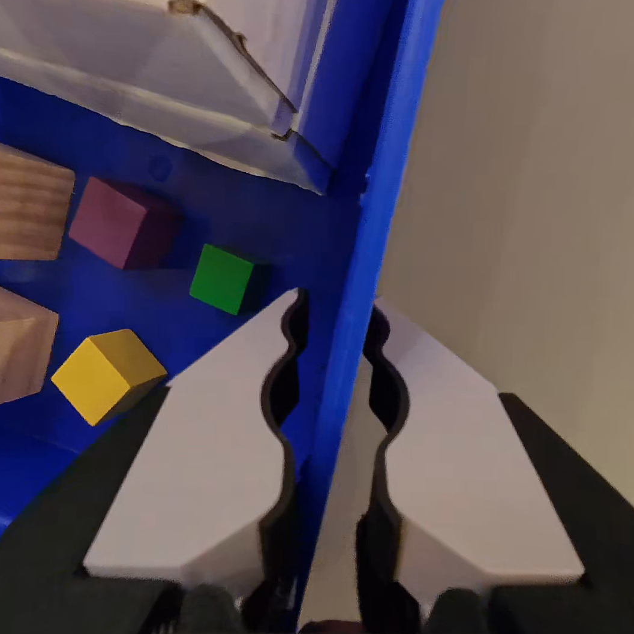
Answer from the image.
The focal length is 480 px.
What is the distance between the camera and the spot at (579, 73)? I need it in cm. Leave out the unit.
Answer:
15.8
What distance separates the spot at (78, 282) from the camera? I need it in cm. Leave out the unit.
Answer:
20.2
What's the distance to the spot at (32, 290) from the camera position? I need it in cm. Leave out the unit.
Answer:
20.8
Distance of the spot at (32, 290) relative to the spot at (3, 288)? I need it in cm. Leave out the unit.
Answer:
1.4
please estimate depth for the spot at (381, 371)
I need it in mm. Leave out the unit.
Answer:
102
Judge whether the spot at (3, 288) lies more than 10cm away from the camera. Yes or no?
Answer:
Yes
